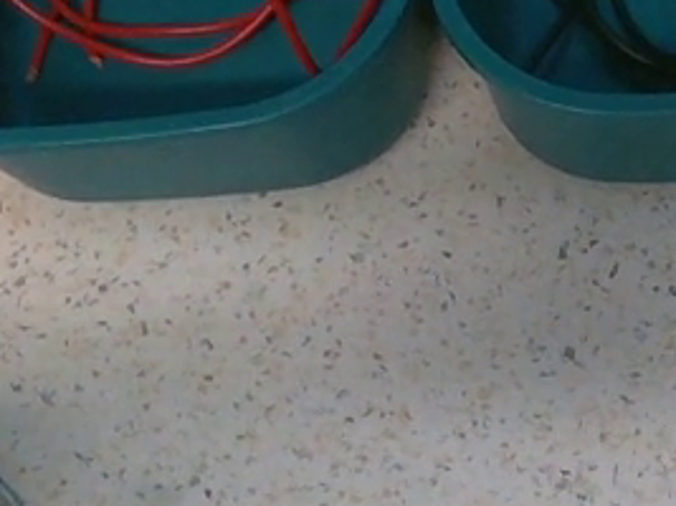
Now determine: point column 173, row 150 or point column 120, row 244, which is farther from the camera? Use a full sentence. Comparing point column 120, row 244 and point column 173, row 150, the more distant object is point column 120, row 244.
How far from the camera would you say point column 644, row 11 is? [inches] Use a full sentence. From the lens, point column 644, row 11 is about 12.3 in away.
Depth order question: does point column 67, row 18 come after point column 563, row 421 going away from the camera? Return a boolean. True
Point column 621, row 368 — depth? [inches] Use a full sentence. Seen from the camera, point column 621, row 368 lies at a depth of 10.8 in.
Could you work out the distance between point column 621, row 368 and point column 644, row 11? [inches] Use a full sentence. As the crow flies, point column 621, row 368 to point column 644, row 11 is 4.5 in.
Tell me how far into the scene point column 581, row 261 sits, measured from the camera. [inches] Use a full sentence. Looking through the camera, point column 581, row 261 is about 11.4 in away.
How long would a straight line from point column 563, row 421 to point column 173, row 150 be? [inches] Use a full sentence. The Euclidean distance from point column 563, row 421 to point column 173, row 150 measures 5.1 in.
